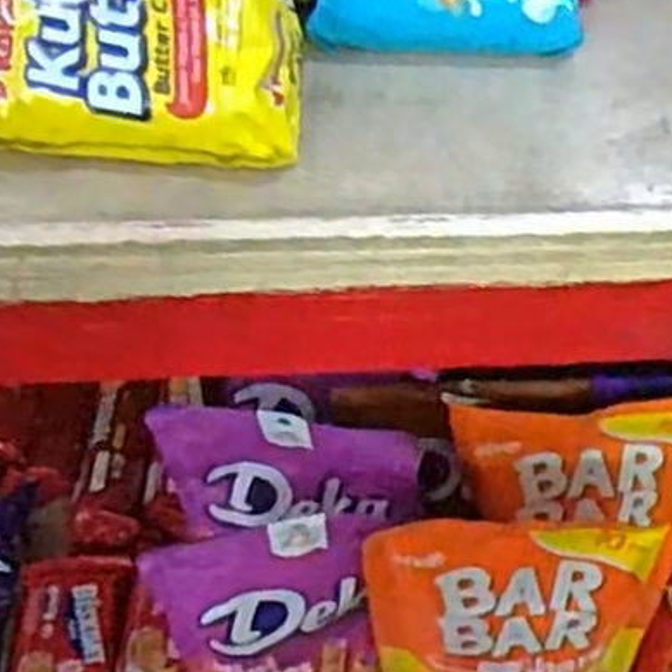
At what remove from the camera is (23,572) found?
28.99 inches

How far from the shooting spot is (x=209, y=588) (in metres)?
0.568

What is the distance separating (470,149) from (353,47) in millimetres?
70

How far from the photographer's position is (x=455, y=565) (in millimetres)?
549

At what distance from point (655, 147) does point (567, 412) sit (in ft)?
0.786

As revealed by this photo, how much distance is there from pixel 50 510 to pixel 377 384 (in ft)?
0.961

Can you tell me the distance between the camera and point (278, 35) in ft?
1.313

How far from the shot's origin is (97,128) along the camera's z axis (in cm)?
39.8

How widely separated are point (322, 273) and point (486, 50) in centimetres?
12.7

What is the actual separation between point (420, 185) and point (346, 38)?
82 millimetres

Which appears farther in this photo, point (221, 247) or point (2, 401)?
point (2, 401)

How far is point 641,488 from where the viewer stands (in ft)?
1.995

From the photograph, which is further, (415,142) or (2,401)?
(2,401)

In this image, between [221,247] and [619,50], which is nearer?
[221,247]

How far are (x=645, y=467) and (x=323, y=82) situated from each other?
29.1cm

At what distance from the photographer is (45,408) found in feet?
2.626

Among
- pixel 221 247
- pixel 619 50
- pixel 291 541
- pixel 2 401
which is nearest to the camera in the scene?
pixel 221 247

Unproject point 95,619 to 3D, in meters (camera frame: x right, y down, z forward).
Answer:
(-0.144, 0.172, 0.717)

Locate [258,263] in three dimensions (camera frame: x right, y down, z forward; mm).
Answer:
(-26, -25, 388)

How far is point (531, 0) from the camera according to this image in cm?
43.1

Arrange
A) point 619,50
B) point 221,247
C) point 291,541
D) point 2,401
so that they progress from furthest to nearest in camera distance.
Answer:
point 2,401
point 291,541
point 619,50
point 221,247

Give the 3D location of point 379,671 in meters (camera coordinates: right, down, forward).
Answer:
(0.025, 0.184, 0.631)

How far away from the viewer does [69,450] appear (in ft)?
2.644
